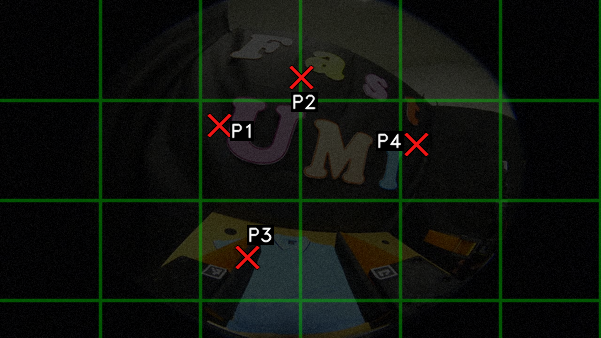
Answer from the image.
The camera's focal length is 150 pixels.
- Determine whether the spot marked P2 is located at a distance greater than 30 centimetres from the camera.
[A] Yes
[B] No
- [A] Yes
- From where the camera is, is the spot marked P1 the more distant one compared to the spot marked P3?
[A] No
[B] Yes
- [B] Yes
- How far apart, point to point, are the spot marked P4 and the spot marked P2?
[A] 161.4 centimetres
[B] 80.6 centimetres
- [B] 80.6 centimetres
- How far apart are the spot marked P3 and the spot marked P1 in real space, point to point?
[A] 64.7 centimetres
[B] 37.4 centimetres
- [A] 64.7 centimetres
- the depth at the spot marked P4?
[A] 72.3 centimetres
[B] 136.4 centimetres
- [A] 72.3 centimetres
